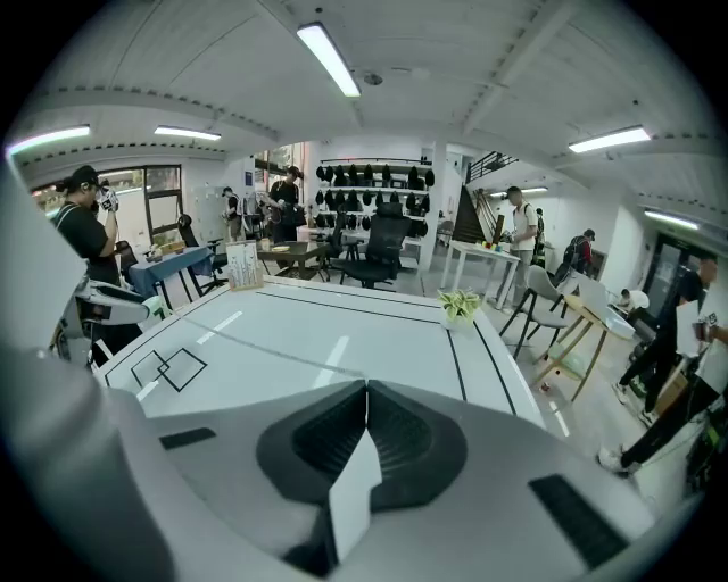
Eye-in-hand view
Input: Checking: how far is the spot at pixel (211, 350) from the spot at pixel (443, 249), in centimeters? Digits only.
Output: 616.6
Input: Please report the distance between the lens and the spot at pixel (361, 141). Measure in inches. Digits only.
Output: 236.6
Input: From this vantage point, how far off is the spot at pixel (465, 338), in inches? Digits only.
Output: 12.8
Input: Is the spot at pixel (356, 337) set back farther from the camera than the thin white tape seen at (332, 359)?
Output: Yes
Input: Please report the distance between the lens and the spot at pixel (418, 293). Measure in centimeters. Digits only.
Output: 243.5
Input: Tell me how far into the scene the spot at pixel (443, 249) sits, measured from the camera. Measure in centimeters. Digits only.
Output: 544.1
